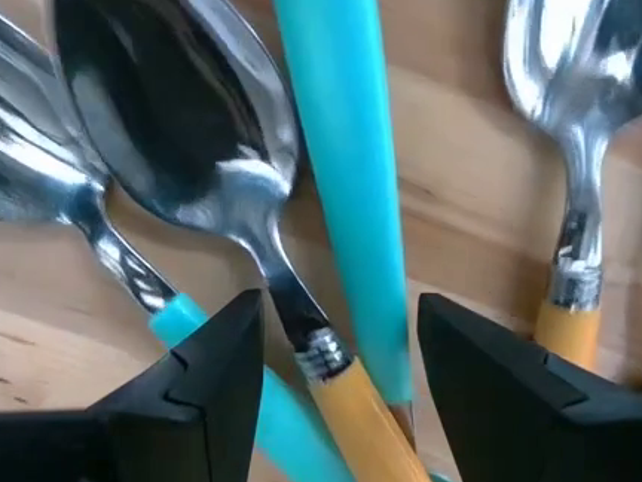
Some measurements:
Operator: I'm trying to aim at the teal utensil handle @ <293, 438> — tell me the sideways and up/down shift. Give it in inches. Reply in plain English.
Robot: To aim the arm at the teal utensil handle @ <293, 438>, jog it 1 in left and 1 in down.
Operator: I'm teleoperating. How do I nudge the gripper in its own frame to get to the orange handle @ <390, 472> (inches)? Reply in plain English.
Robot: Seen from the gripper's frame, the fingertips reach the orange handle @ <390, 472> by moving 0 in right, 1 in down and 1 in back.
